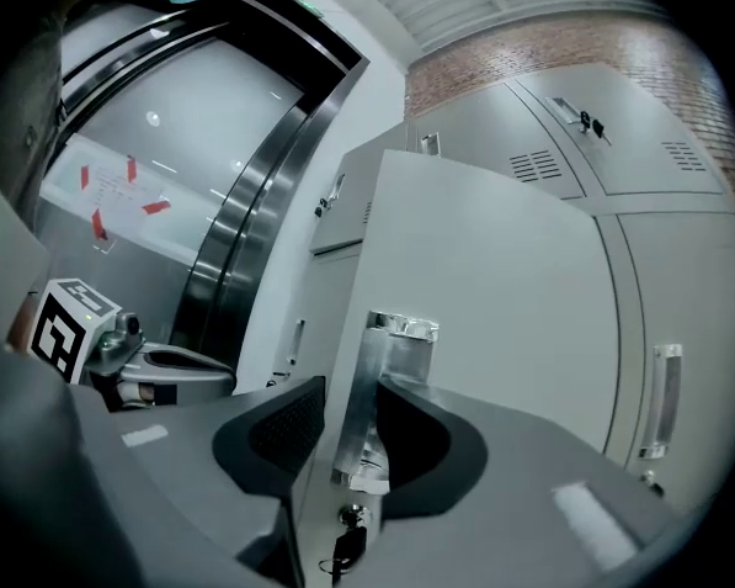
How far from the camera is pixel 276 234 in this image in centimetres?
45.0

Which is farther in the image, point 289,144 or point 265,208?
point 289,144

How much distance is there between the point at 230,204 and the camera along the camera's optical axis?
52.7cm

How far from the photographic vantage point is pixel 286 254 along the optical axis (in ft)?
1.568

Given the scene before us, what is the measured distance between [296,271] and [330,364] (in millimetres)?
292

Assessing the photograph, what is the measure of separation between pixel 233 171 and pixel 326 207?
46.3 centimetres

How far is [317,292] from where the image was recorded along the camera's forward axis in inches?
16.79

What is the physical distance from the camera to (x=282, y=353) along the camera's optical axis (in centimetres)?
44.2

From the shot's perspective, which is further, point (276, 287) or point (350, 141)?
point (350, 141)

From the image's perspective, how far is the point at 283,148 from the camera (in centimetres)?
66.5

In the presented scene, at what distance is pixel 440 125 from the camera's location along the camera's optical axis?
33.9cm

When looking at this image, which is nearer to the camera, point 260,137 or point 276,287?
point 276,287

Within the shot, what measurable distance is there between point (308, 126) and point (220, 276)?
2.047ft

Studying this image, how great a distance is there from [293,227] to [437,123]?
1.552ft

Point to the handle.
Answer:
[387,338]

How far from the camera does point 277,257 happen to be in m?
0.460

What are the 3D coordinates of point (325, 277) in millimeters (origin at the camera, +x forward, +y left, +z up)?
(424, 97, 37)

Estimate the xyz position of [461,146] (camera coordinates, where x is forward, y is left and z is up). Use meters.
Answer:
(0.284, -0.186, 0.285)
